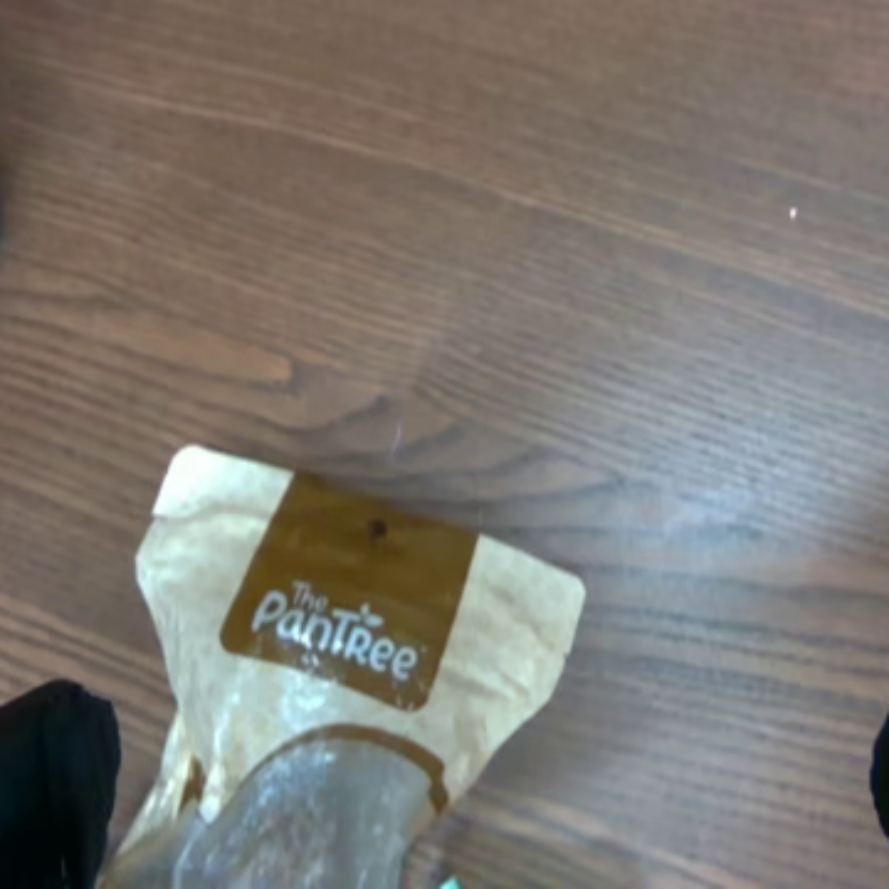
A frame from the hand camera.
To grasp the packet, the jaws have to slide left.
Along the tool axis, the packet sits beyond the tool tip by 130 mm.
